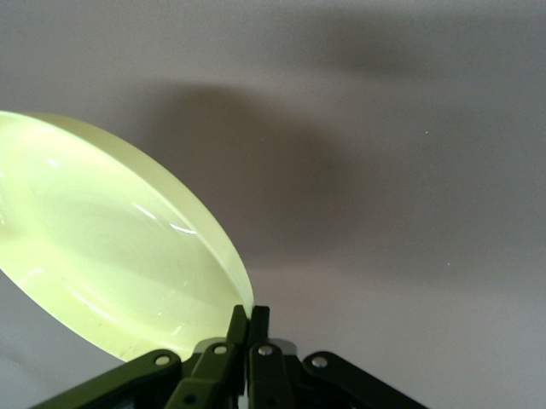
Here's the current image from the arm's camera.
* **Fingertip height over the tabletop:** 6.0 in
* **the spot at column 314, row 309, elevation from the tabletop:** 0.0 in
